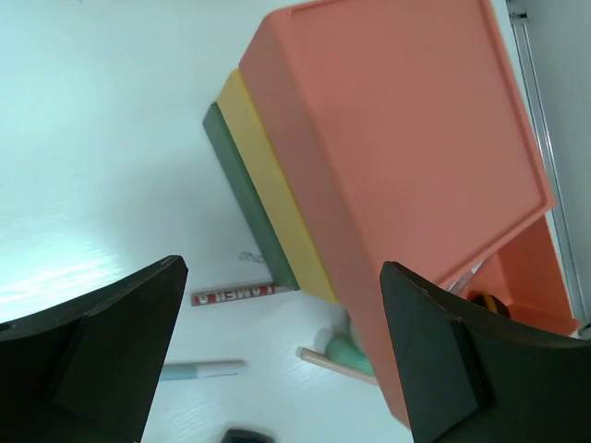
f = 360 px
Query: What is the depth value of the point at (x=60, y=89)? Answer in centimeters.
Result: 34 cm, roughly.
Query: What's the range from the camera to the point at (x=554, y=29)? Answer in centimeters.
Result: The camera is 65 cm from the point at (x=554, y=29).
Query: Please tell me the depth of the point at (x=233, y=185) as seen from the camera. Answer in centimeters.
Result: Somewhere near 40 cm.
